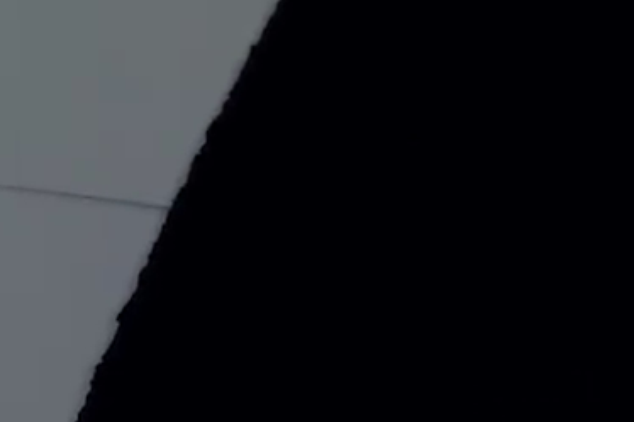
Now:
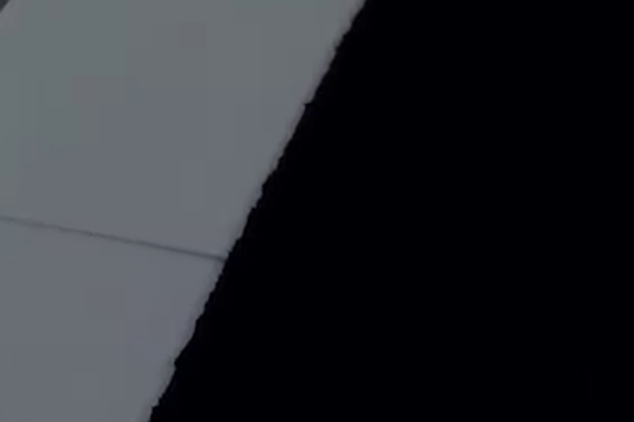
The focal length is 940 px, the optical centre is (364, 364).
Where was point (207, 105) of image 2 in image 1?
[153, 55]
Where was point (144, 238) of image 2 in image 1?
[89, 192]
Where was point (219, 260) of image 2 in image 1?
[162, 208]
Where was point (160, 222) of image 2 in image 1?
[104, 175]
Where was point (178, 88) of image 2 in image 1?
[124, 40]
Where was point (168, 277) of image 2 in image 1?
[113, 230]
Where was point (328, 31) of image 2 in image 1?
out of view
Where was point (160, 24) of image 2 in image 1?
out of view
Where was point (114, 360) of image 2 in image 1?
[59, 318]
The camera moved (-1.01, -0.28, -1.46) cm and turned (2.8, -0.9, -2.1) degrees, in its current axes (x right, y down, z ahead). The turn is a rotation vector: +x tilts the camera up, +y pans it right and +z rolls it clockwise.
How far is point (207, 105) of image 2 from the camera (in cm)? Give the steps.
Same point in image 1: (153, 55)
Lens distortion: too large to triangulate
Depth by eye ≈ 37.6 cm
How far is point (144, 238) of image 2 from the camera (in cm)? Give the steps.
Same point in image 1: (89, 192)
Lens distortion: too large to triangulate
Depth by eye ≈ 34.3 cm
